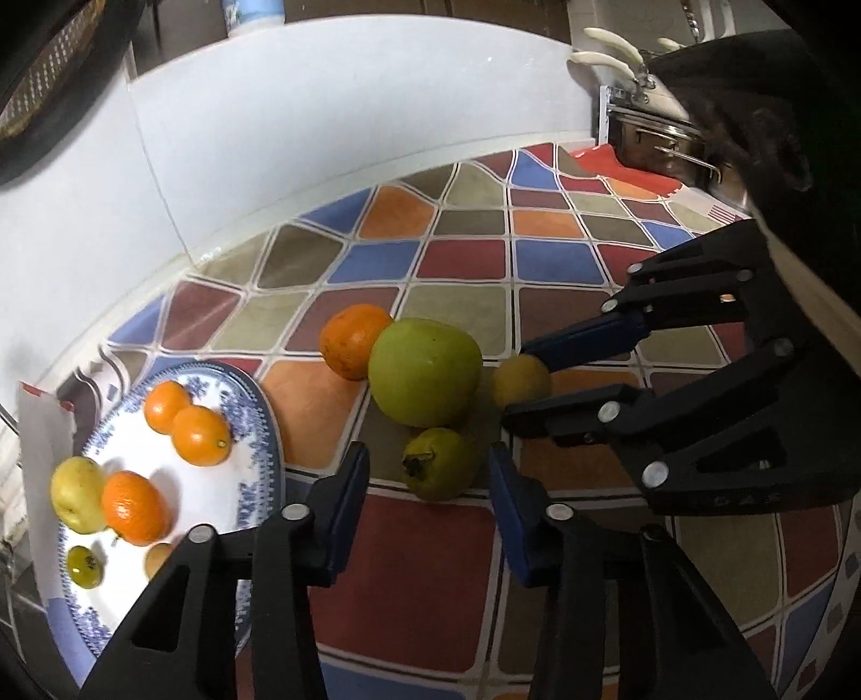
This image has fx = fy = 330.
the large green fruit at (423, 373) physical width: 4.7 cm.
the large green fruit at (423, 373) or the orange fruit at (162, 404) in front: The large green fruit.
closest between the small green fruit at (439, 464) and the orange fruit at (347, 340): The small green fruit.
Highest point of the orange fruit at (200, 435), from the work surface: 3.0 cm.
